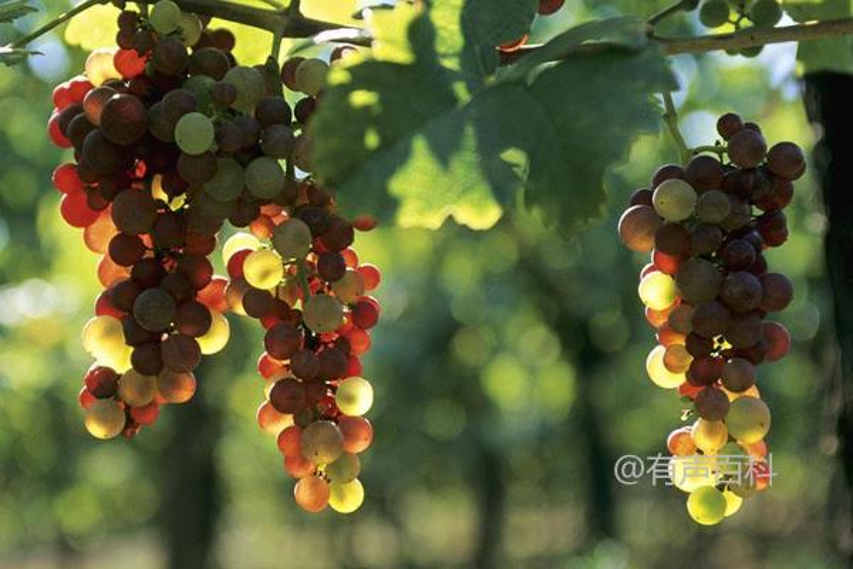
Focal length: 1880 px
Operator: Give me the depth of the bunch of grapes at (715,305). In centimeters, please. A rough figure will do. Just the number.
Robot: 76
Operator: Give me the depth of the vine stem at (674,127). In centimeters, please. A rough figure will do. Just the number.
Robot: 79
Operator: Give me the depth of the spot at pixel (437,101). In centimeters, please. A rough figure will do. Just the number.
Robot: 67
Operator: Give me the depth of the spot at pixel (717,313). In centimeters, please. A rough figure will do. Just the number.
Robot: 75
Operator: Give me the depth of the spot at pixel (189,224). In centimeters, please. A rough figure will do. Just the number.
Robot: 75
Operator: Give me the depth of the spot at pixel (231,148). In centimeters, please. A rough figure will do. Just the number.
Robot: 72
